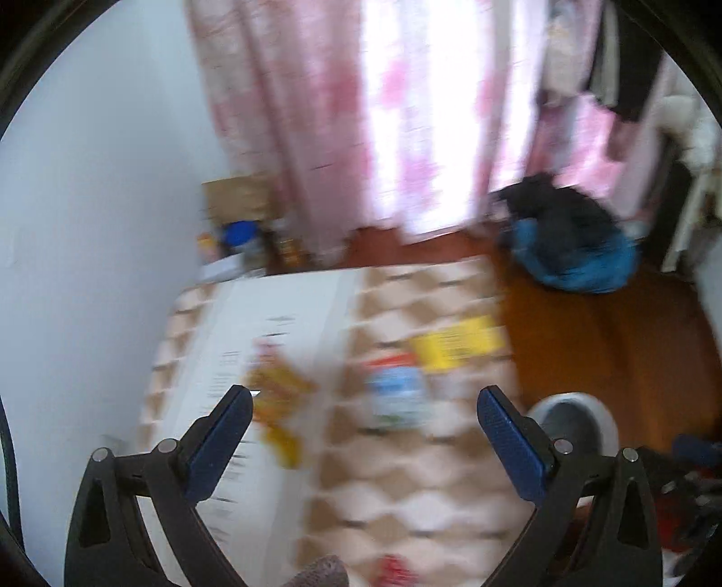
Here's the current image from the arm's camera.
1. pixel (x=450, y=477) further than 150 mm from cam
yes
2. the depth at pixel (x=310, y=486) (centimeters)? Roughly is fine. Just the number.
27
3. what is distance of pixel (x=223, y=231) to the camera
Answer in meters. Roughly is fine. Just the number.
1.05
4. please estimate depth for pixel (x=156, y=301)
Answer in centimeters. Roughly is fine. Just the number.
73
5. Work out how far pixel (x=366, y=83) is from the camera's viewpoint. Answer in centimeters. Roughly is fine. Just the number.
64
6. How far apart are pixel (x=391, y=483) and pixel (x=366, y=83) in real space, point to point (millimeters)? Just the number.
954
